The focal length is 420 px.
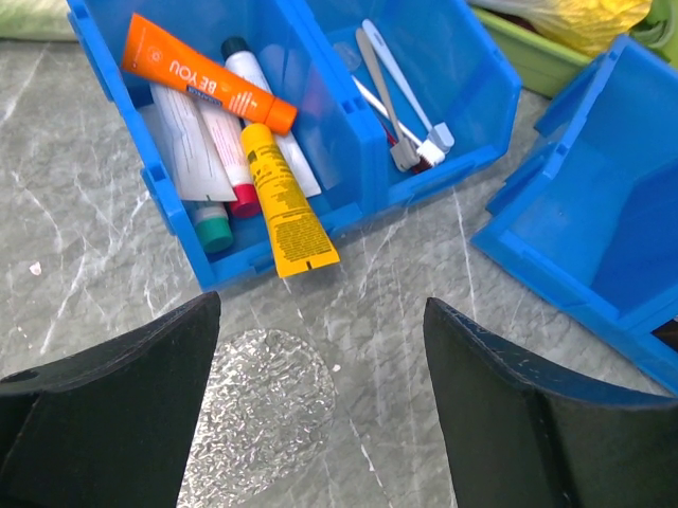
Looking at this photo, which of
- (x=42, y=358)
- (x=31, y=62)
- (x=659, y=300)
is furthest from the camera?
(x=31, y=62)

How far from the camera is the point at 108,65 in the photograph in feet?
0.90

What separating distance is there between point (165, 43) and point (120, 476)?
35.1 cm

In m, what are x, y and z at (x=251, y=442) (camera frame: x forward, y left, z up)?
(0.325, 0.068, -0.147)

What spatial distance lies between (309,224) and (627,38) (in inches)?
14.22

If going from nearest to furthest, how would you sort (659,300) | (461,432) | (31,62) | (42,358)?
(461,432)
(42,358)
(659,300)
(31,62)

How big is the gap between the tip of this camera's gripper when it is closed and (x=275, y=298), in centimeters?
22.0

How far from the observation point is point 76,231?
34.7cm

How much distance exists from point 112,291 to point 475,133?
1.181ft

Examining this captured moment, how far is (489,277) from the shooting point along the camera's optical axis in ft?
1.36

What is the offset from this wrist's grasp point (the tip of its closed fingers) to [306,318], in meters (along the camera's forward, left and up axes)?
(0.215, 0.021, -0.036)

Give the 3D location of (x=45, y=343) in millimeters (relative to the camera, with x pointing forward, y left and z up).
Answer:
(317, 226, -67)

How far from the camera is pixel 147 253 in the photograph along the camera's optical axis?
0.35 metres

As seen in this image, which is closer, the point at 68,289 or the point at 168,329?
the point at 168,329

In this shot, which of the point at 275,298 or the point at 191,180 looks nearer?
the point at 191,180

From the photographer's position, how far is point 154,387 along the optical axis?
0.319ft

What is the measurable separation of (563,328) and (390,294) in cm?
18.2

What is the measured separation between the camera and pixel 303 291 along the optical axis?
37.1cm

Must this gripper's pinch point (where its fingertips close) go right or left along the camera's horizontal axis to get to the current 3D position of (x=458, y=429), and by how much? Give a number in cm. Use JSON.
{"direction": "right", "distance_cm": 3.7}

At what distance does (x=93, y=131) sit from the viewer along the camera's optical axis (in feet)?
1.23

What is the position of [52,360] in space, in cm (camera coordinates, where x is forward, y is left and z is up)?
(31.4, 21.9, -8.0)

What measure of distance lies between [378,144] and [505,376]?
25.0cm

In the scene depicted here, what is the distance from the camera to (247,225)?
1.224ft

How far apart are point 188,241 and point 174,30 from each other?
214 millimetres

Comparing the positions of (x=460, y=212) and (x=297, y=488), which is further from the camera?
(x=460, y=212)

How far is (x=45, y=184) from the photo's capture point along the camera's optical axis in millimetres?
353

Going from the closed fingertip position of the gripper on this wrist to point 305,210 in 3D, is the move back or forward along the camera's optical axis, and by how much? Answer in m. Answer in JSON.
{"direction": "forward", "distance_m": 0.168}
